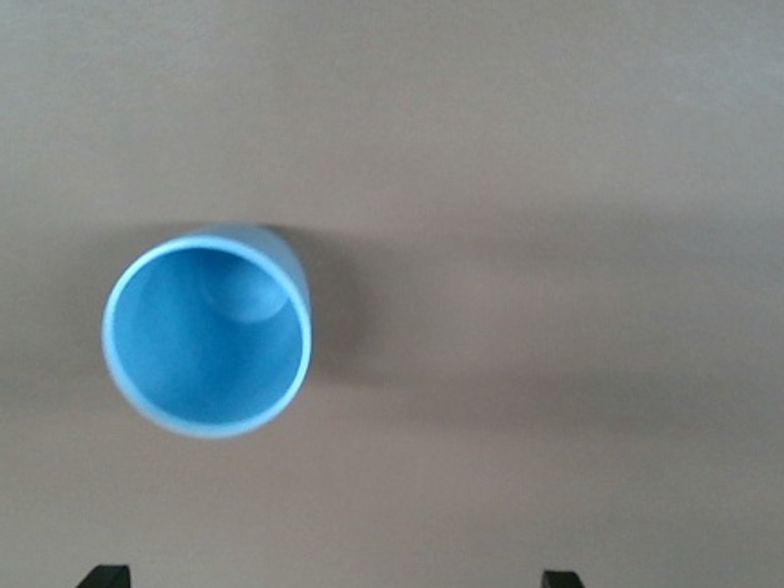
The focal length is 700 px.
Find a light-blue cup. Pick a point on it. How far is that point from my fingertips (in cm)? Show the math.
Where the fingertips would meet: pixel (342, 585), depth ~ 16.4 cm
Light-blue cup: pixel (209, 317), depth ~ 36.2 cm
Ahead = object depth - fingertip depth = 36.2 - 16.4 = 19.8 cm
Right of the fingertips ~ -8.2 cm
Down from the fingertips ~ -6.6 cm
Total distance = sqrt(ahead**2 + right**2 + down**2) = sqrt(19.8**2 + (-8.2)**2 + (-6.6)**2) = 22.4 cm
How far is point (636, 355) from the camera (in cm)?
38.9
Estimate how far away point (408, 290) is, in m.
0.371
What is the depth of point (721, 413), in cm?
40.1
